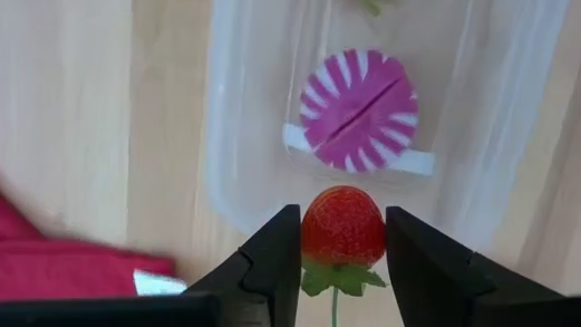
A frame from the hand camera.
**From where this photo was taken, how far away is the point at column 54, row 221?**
257 mm.

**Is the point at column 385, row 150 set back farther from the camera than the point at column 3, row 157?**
No.

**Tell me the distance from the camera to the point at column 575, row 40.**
155 mm.

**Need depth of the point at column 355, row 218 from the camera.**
99 mm.

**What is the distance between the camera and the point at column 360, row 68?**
144 mm.

